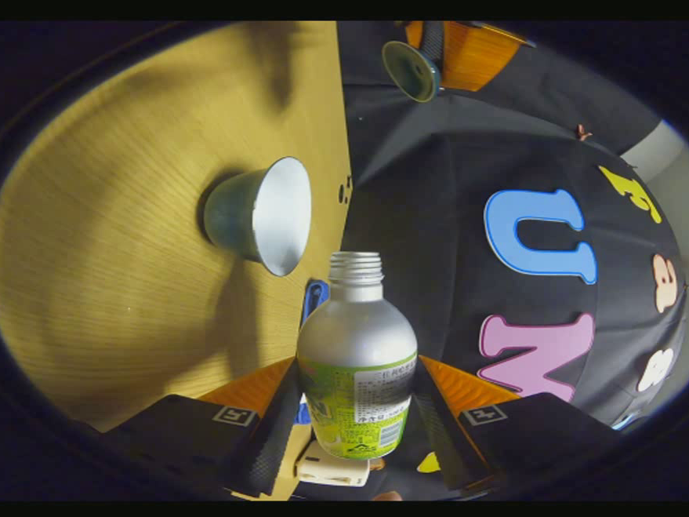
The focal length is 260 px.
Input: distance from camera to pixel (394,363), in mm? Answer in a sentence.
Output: Along the camera's viewing axis, pixel (394,363) is 104 mm out.
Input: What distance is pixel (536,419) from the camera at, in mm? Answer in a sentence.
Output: The estimated depth of pixel (536,419) from the camera is 53 mm.
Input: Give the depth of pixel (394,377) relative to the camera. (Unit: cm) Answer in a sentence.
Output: Pixel (394,377) is at a depth of 10.4 cm.
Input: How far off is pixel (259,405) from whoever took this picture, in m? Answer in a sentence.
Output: From the lens, pixel (259,405) is about 0.082 m away.
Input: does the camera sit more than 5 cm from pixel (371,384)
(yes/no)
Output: Yes.
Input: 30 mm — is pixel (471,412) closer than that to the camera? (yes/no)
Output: No.
